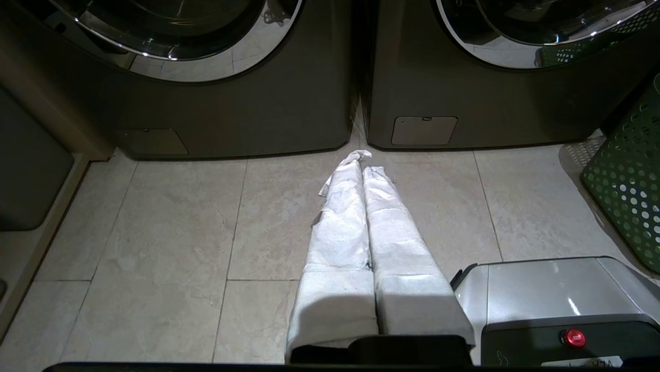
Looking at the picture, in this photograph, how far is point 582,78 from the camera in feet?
2.574

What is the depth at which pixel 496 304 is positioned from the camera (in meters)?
0.523

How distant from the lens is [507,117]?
882mm

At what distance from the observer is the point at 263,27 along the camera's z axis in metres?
0.650

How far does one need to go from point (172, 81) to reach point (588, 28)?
2.941 ft

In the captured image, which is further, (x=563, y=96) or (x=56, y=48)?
(x=563, y=96)

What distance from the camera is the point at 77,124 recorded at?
0.888 m

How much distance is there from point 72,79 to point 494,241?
1.076 meters

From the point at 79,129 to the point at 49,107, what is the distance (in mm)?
89

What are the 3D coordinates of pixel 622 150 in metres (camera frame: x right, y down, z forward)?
(0.681, -0.093, 0.768)

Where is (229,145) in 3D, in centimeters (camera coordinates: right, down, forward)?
(-28.8, -12.8, 95.8)

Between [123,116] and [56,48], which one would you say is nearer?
[56,48]

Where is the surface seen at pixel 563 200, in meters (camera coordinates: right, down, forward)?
(0.636, 0.026, 0.899)

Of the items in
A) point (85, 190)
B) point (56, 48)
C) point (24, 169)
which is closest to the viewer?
point (56, 48)

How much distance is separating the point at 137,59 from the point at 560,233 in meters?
1.076

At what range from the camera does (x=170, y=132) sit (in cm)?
90.0

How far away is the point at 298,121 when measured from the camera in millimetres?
890

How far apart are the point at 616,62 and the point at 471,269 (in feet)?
2.060

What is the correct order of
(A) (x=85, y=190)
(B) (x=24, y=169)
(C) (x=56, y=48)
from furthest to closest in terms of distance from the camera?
(A) (x=85, y=190)
(B) (x=24, y=169)
(C) (x=56, y=48)

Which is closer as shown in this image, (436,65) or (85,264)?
(436,65)

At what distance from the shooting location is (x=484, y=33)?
2.177 feet

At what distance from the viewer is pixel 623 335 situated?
0.495 meters

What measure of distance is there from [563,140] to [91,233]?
1375mm
